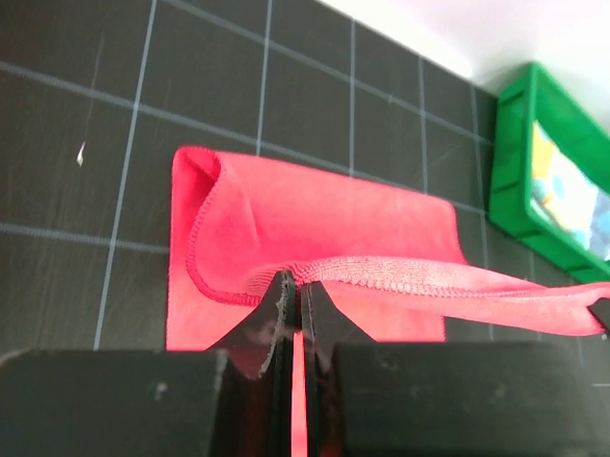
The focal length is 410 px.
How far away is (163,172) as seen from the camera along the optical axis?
1.026ft

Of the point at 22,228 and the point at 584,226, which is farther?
the point at 584,226

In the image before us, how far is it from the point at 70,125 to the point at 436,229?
1.199ft

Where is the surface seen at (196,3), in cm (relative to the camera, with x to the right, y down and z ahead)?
(-9.6, -20.0, 36.3)

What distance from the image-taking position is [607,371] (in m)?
0.605

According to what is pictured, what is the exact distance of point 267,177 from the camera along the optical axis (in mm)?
356

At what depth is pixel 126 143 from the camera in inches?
11.90

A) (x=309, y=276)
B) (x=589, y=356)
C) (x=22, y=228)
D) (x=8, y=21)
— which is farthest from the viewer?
(x=589, y=356)

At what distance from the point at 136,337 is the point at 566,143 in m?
0.696

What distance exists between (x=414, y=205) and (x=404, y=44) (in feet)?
0.705

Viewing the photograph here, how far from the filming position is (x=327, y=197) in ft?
1.272

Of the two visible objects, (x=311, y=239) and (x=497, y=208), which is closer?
(x=311, y=239)

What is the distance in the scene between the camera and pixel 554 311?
27.7 cm

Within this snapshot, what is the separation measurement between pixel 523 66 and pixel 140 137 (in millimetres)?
528

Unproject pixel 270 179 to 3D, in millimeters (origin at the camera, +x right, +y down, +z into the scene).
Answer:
(-30, -42, 358)

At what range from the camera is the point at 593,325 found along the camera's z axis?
12.07 inches

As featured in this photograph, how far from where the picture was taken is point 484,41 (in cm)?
52.4

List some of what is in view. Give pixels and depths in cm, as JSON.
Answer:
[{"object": "towel", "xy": [316, 219], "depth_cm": 37.6}]
